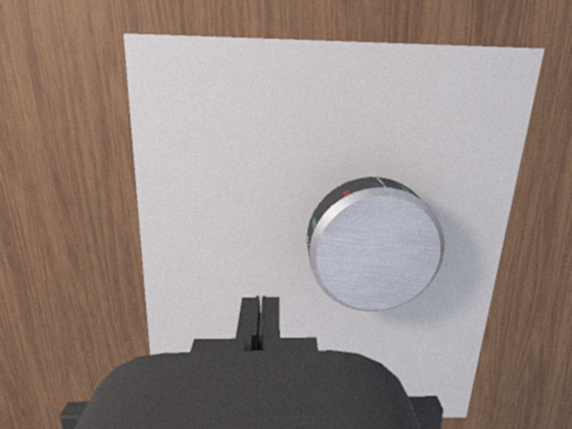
Fingers closer to the can near <374, 244> or the spot at <74, 217>? Answer: the can near <374, 244>
Determine the displacement, expressed in the gripper frame, that brings the fingertips to the spot at <410, 368>. Measure in centimeters. Answer: right: 10.8 centimetres, down: 13.2 centimetres and forward: 13.9 centimetres
Tell me how far the end effector's fingertips are from the spot at <198, 79>. Measure in centimeters. Answer: 16.5 centimetres
